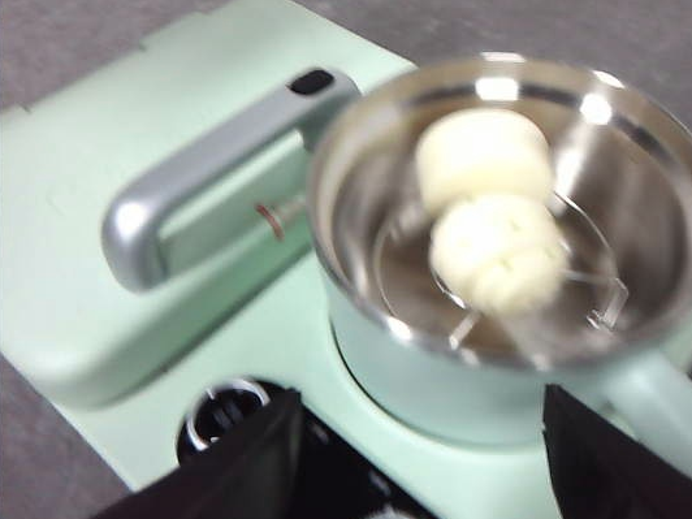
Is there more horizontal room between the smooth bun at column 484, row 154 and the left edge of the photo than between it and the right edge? Yes
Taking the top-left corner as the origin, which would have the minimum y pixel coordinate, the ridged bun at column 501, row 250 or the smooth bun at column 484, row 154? The smooth bun
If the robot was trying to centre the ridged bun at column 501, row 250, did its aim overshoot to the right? No
